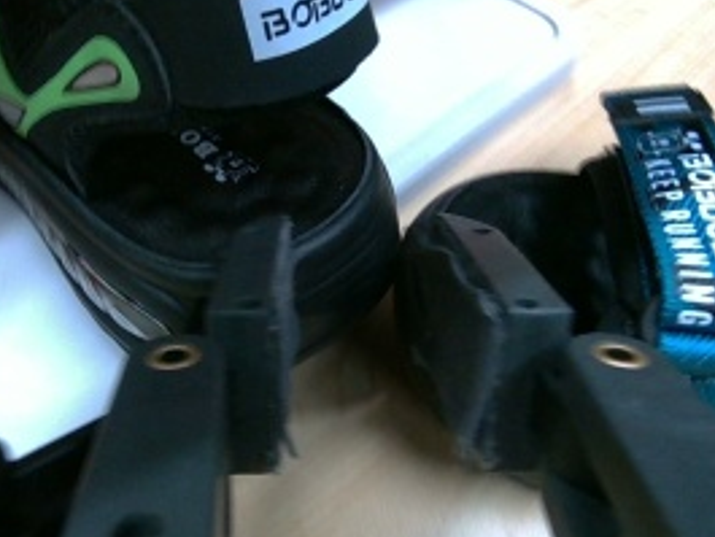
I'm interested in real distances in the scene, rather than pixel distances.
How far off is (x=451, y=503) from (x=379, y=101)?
0.120 meters

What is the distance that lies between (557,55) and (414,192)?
0.280 feet

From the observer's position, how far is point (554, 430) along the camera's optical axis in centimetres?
7.6

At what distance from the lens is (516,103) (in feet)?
0.654

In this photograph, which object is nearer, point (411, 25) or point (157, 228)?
point (157, 228)

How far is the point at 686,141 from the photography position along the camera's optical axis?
0.403 ft

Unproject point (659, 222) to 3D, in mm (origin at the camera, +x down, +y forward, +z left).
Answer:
(-9, 114, -57)

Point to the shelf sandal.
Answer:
(155,130)

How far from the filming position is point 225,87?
104mm

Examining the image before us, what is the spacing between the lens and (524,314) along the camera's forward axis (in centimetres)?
7.8

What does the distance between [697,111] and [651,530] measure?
0.103 metres

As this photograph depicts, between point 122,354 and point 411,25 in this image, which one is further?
point 411,25

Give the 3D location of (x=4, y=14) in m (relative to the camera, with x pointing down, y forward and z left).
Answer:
(-0.051, 0.112, 0.070)

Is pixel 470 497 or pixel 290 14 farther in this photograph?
pixel 470 497

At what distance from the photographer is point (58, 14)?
105 mm

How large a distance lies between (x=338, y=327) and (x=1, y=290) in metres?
0.083

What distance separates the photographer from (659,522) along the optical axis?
0.053m

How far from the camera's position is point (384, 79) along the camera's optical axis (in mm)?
193
